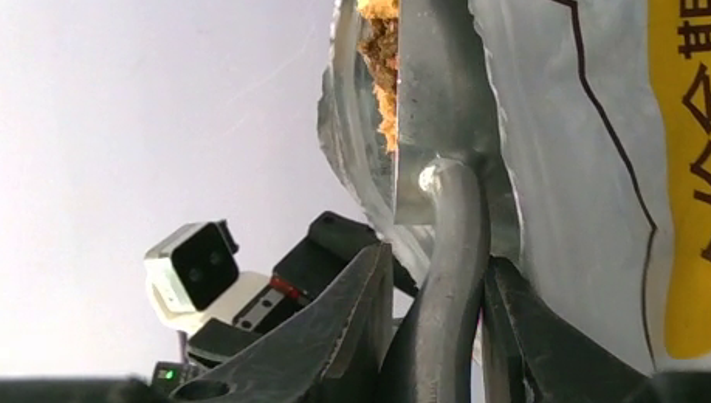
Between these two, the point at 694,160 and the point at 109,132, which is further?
the point at 109,132

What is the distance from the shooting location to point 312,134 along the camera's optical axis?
0.750 m

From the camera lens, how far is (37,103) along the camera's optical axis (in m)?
0.724

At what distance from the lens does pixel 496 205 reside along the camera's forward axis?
0.147 m

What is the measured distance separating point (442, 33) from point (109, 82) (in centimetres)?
64.4

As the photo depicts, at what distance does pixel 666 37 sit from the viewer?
0.138m

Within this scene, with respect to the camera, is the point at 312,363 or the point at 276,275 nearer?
the point at 312,363

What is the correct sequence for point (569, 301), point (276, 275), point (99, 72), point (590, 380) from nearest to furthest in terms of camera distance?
point (590, 380)
point (569, 301)
point (276, 275)
point (99, 72)

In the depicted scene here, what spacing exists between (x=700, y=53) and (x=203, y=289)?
0.320 metres

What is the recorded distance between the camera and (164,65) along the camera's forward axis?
0.723 metres

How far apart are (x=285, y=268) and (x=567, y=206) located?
0.308m

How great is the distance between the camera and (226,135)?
74.5 centimetres

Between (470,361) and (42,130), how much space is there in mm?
711

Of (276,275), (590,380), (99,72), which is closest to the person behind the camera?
(590,380)

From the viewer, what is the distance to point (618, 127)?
0.135m

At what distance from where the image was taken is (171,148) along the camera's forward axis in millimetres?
745

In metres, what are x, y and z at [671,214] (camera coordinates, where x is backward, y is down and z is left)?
(-0.141, 0.003, -0.070)

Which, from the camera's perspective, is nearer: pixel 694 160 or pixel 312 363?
pixel 312 363

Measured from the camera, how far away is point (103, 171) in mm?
746

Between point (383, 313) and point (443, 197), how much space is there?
0.094 ft

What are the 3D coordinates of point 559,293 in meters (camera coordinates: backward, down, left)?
(-0.130, 0.018, -0.041)

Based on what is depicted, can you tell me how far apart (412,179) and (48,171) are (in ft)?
2.218

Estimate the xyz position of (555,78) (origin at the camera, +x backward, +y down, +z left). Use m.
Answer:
(-0.131, -0.025, -0.040)
